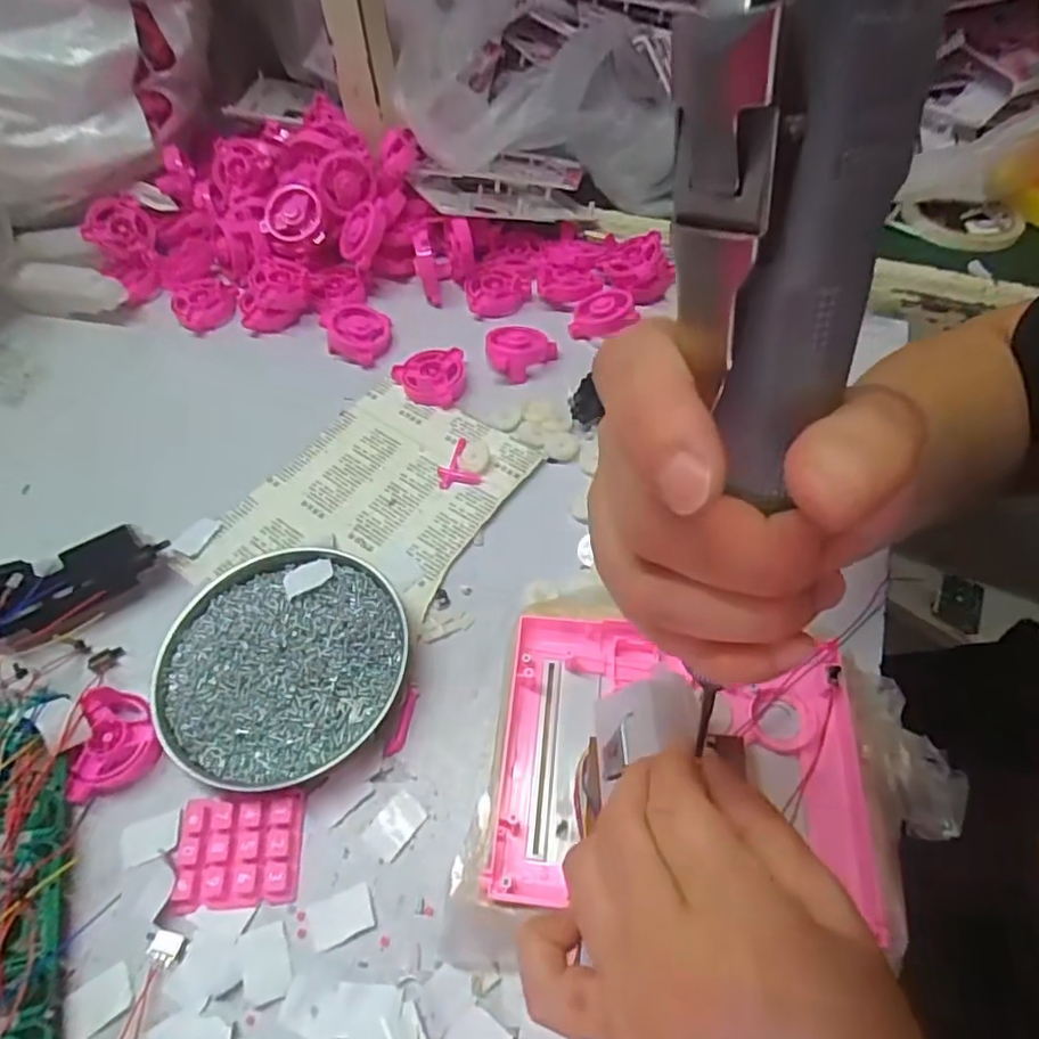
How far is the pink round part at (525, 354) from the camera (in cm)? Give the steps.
Opposite edges: (485, 354), (558, 354)
True size ~ 5.6 cm
Size in the image = 558 - 485 = 73 px
Focal length ~ 650 px
Distance = focal length * true size / size in the image = 650 * 5.6 / 73 = 49.9 cm
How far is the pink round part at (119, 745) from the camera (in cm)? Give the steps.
Opposite edges: (103, 685), (103, 795)
True size ~ 5.8 cm
Size in the image = 795 - 685 = 110 px
Distance = focal length * true size / size in the image = 650 * 5.8 / 110 = 34.3 cm
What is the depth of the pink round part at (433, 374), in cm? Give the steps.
Opposite edges: (390, 377), (466, 377)
True size ~ 5.7 cm
Size in the image = 466 - 390 = 76 px
Distance = focal length * true size / size in the image = 650 * 5.7 / 76 = 48.8 cm
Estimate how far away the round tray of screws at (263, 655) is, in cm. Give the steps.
Opposite edges: (153, 670), (407, 670)
True size ~ 14.3 cm
Size in the image = 407 - 153 = 254 px
Distance = focal length * true size / size in the image = 650 * 14.3 / 254 = 36.6 cm
